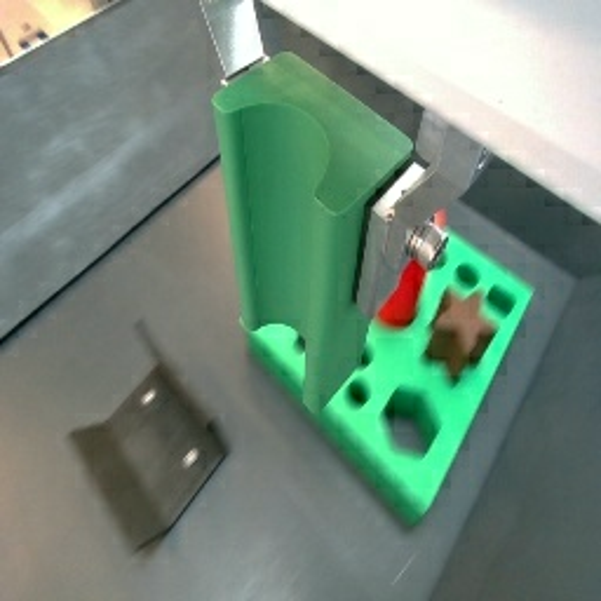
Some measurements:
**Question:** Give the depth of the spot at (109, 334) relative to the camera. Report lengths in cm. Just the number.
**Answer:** 45.6

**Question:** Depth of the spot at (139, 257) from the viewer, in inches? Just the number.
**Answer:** 20.1

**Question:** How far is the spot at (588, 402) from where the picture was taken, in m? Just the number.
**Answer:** 0.343

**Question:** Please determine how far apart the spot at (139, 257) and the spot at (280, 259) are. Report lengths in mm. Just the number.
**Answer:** 408

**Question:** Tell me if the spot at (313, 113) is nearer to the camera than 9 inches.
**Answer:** yes

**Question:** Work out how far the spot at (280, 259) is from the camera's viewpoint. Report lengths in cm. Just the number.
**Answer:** 16.1

